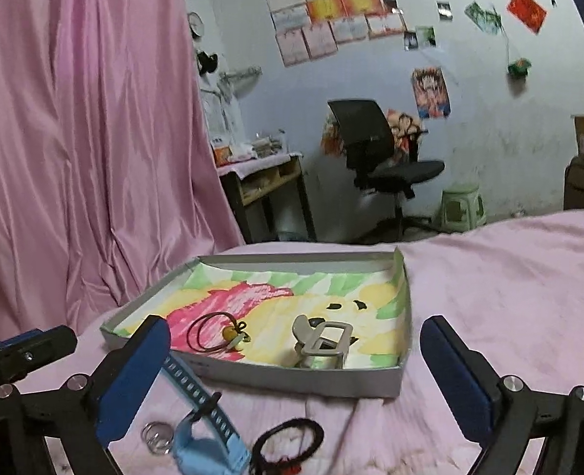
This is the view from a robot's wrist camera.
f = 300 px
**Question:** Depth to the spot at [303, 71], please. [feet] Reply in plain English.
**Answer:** The camera is 6.3 feet from the spot at [303, 71].

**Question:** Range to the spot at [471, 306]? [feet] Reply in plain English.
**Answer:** Close to 1.0 feet.

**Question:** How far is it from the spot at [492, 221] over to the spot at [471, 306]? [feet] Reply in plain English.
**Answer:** roughly 6.3 feet

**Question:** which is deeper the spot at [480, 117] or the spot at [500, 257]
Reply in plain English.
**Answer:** Farther: the spot at [480, 117]

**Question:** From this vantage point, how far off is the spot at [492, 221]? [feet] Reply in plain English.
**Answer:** It's 5.9 feet away.

